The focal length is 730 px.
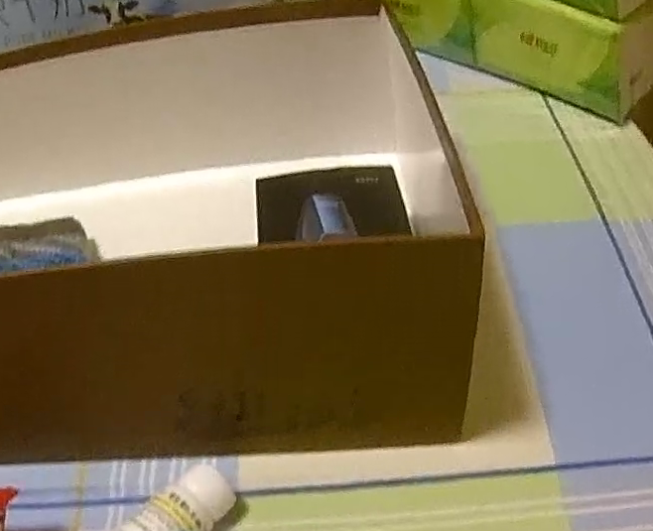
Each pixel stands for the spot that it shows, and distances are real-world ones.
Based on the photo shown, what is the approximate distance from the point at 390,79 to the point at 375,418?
0.816 ft

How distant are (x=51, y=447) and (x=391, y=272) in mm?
185

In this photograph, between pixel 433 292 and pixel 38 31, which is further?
pixel 38 31

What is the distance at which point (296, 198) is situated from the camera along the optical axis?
407 mm

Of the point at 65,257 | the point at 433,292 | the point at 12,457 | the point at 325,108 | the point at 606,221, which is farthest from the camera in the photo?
the point at 325,108

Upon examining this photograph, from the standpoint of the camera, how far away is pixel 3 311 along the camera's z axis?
10.58 inches

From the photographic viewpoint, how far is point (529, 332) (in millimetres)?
385

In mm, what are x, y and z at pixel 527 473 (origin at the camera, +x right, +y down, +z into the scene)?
(94, 89, 320)

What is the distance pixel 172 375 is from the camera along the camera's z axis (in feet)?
0.97

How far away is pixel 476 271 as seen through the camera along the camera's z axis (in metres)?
0.27

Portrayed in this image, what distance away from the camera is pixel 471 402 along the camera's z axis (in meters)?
0.35

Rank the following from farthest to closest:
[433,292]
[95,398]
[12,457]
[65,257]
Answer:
[65,257]
[12,457]
[95,398]
[433,292]

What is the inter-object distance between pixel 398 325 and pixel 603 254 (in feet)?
0.68

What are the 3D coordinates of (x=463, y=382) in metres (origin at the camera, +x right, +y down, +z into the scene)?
(0.058, 0.047, 0.306)

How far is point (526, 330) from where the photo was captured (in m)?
0.39

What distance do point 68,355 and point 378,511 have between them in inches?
5.83

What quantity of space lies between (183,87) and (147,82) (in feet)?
0.08

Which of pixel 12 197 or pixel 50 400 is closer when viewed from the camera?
pixel 50 400

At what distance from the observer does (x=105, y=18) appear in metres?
0.52

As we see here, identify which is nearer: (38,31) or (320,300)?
(320,300)

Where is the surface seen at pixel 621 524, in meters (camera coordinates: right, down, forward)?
(0.136, 0.104, 0.297)

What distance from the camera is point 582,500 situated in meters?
0.31

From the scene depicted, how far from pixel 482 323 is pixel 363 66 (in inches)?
7.30
